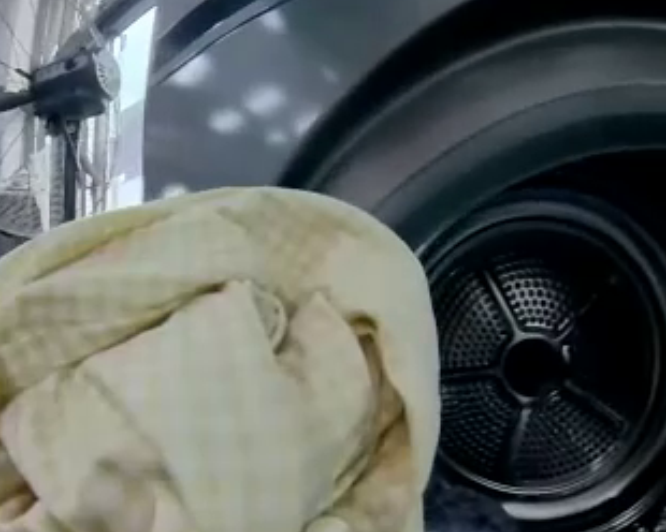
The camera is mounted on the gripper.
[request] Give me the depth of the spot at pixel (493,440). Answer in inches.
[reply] 19.4 in.
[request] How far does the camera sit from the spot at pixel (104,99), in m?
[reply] 0.642 m.
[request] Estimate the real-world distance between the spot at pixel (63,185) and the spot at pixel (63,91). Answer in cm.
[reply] 21.6 cm.
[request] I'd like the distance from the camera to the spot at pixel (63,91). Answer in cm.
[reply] 55.6 cm.
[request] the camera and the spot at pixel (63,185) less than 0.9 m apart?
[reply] Yes.
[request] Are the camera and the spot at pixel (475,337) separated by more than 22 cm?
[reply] Yes.
